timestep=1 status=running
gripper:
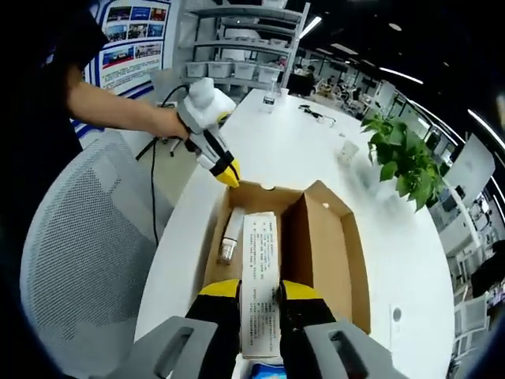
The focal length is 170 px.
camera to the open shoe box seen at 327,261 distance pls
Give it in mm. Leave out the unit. 269
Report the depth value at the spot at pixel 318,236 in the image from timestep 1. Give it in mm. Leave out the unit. 283
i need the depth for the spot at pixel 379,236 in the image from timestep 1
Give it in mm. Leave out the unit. 409
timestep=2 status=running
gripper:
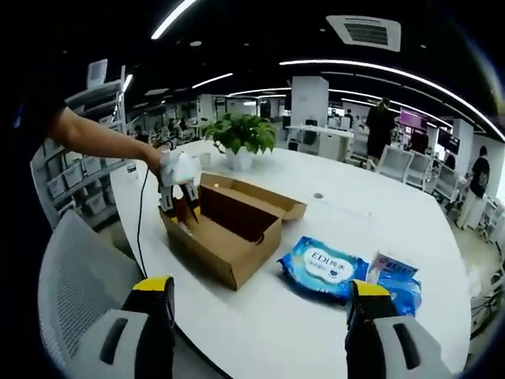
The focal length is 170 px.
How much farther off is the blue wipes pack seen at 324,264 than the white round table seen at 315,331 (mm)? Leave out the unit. 89
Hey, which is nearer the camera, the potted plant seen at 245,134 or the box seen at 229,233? box
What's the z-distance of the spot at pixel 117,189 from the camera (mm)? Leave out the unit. 713
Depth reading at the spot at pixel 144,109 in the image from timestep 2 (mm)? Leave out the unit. 4170
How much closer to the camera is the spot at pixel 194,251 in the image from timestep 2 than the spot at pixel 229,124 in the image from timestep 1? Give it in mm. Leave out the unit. 340
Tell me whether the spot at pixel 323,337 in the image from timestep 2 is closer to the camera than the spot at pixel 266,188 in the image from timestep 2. Yes
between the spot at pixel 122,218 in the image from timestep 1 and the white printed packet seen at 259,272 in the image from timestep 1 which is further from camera spot at pixel 122,218 in the image from timestep 1
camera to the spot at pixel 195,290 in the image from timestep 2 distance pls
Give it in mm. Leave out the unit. 284
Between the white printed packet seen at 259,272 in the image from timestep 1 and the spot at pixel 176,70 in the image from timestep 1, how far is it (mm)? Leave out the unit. 2463
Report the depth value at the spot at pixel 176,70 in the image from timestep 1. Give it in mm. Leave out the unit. 1447
